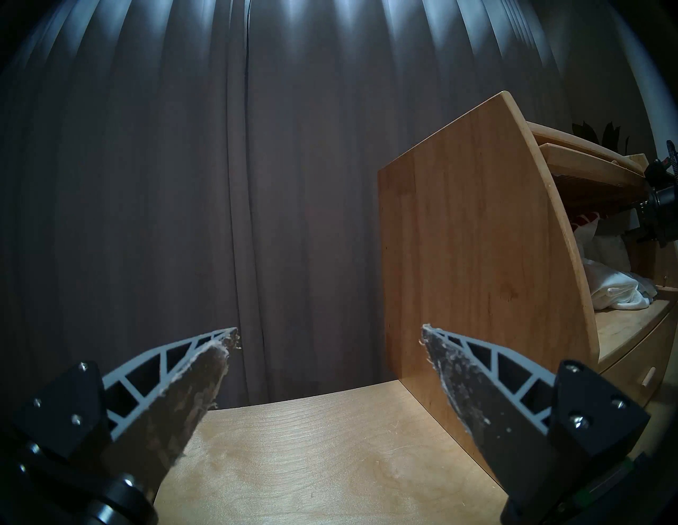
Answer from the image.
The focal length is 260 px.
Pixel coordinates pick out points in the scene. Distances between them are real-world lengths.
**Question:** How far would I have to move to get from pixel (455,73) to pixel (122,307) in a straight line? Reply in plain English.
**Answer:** I get 1723 millimeters.

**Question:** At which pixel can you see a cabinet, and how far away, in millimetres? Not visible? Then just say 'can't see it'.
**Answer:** (476,239), 255 millimeters

